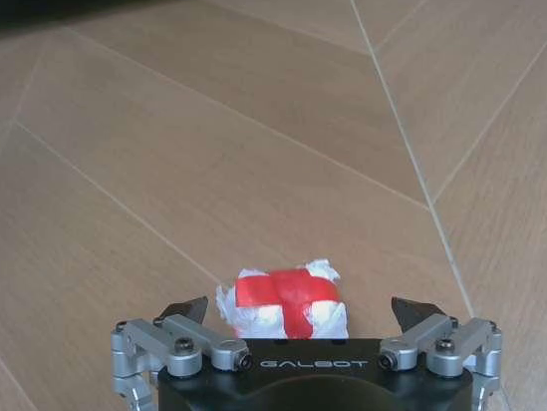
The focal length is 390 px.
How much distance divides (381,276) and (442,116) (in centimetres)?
17.3

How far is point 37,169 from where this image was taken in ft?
1.285

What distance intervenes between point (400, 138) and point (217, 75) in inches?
8.47

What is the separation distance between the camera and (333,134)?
36.1cm

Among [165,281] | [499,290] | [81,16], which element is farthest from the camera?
[81,16]

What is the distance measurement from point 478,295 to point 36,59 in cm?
57.4

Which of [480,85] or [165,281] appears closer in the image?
[165,281]

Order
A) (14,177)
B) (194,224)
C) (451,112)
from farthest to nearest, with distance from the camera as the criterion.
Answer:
(14,177) → (451,112) → (194,224)

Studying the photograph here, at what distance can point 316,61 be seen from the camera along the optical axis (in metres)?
0.426

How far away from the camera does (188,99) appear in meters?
0.422

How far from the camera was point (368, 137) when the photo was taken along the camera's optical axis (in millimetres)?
352

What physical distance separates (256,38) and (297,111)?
0.462 feet

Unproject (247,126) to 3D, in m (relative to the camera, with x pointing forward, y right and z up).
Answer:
(0.384, -0.025, 0.077)

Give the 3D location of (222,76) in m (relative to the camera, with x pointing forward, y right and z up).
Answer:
(0.436, -0.056, 0.143)

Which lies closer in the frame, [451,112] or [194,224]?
[194,224]

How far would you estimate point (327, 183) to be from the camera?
0.330m

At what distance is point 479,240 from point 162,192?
0.262 metres

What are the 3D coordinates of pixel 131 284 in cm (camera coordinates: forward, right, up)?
(30.1, -11.0, -6.1)

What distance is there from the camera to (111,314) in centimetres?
28.9

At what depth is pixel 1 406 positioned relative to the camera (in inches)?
10.39

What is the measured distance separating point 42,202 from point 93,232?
2.87 inches

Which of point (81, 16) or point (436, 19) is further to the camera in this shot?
point (81, 16)

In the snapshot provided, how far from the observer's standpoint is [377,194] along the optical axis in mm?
316
